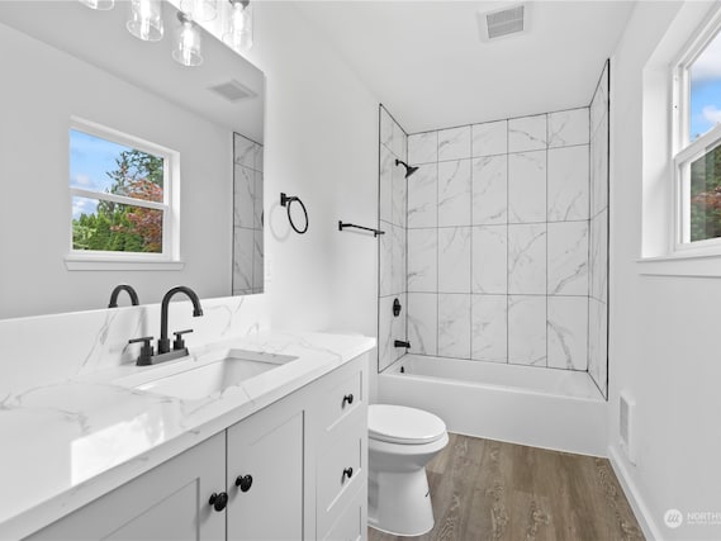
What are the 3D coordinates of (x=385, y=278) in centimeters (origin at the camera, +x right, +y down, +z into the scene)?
(20, 6, 329)

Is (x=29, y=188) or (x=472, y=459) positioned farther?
(x=472, y=459)

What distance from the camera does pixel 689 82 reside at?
1714mm

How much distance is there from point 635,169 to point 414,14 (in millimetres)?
1341

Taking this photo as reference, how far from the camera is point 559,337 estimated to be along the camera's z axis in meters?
3.35

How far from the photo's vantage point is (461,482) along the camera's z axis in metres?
2.22

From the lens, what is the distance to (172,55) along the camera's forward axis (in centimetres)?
135

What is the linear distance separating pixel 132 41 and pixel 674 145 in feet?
7.00

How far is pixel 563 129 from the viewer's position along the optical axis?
3.32 metres

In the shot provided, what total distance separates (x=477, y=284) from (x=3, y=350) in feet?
10.8

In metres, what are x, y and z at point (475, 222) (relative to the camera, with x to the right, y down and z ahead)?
(1.02, -0.43, 3.61)

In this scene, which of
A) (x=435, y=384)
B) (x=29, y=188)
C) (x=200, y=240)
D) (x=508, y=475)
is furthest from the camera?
(x=435, y=384)

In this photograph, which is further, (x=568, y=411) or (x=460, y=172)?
(x=460, y=172)

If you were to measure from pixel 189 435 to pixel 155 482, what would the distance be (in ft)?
0.27

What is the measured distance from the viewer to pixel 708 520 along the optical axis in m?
1.25

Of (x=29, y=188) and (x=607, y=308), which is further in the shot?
(x=607, y=308)

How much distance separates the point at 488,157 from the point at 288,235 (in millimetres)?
2314

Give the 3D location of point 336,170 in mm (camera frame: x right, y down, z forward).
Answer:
(-147, -603, 2443)

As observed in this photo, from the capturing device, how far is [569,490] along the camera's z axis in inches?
84.0

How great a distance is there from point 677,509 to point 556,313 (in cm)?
200

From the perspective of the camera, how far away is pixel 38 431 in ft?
2.21

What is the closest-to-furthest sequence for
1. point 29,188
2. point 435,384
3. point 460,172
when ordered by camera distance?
point 29,188 < point 435,384 < point 460,172

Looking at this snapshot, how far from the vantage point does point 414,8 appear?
2.03m
